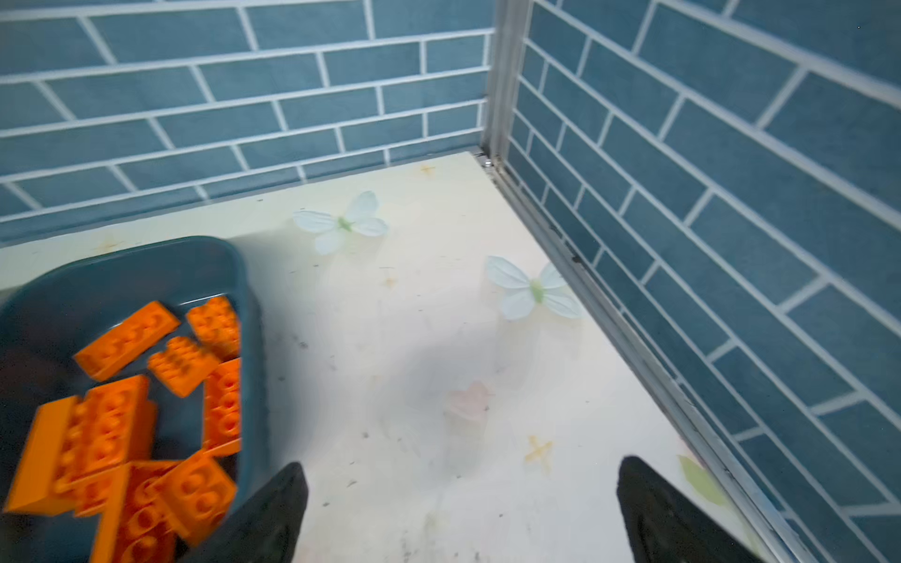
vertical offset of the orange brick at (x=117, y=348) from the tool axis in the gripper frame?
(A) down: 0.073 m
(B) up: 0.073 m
A
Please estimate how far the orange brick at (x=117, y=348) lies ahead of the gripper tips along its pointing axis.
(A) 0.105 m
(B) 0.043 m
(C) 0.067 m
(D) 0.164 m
D
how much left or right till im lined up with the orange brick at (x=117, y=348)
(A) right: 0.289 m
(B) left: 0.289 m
B
